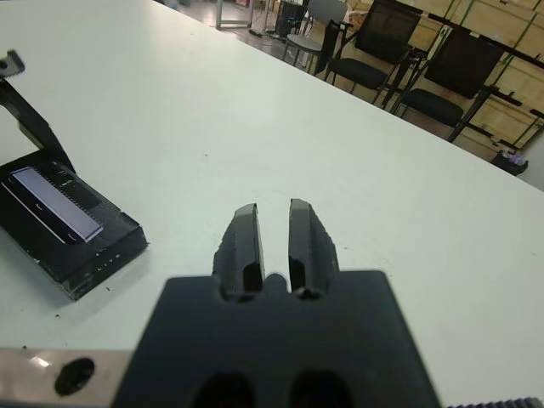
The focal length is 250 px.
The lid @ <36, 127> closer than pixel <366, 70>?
yes
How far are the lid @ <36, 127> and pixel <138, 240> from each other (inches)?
approximately 4.2 in
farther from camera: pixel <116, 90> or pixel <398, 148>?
pixel <398, 148>
